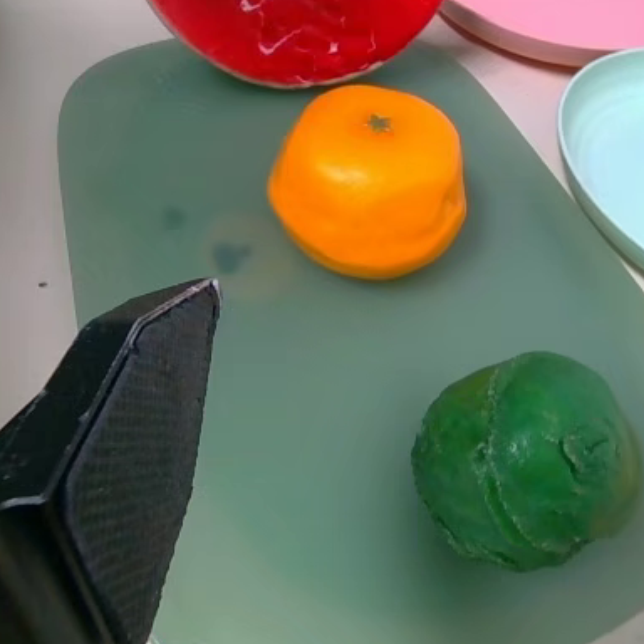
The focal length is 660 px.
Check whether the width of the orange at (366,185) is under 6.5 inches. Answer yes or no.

Yes.

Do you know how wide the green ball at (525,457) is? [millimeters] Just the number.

56

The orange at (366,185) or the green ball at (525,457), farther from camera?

orange

